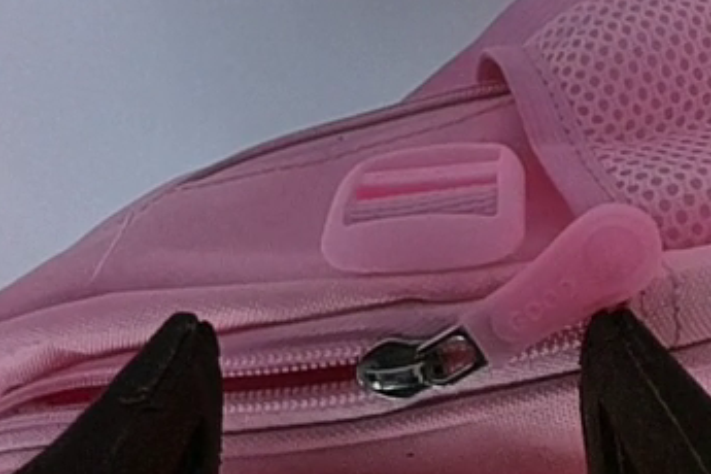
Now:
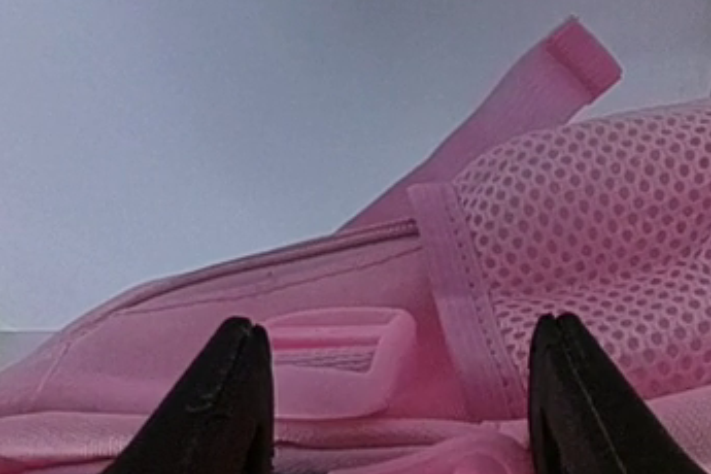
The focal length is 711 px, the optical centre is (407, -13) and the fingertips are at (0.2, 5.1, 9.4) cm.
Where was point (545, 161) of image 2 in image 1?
[628, 15]
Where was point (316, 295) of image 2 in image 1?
[405, 148]
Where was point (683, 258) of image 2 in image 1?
out of view
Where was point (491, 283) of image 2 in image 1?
[586, 130]
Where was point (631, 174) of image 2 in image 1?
out of view
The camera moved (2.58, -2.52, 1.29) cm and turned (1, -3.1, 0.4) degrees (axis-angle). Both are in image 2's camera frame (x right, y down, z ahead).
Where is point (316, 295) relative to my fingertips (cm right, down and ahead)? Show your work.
Same point in image 1: (405, 148)
Lens distortion: too large to triangulate
Depth ≈ 14.6 cm
Right of the camera ≈ -2.0 cm
Down from the camera ≈ 6.8 cm
Offset = (right, down, depth) - fingertips = (-2.0, 6.8, 14.6) - (0.2, 5.1, 9.4) = (-2.2, 1.7, 5.2) cm
If I closed now, would that point be between the fingertips? no
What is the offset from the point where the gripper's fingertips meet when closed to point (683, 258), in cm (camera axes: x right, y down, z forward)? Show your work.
Same point in image 1: out of view, so can't triangulate
Depth ≈ 13.1 cm
Right of the camera ≈ 5.6 cm
Down from the camera ≈ 5.6 cm
Offset = (right, down, depth) - fingertips = (5.6, 5.6, 13.1) - (0.2, 5.1, 9.4) = (5.4, 0.5, 3.7) cm
If I closed now, would that point be between the fingertips? no
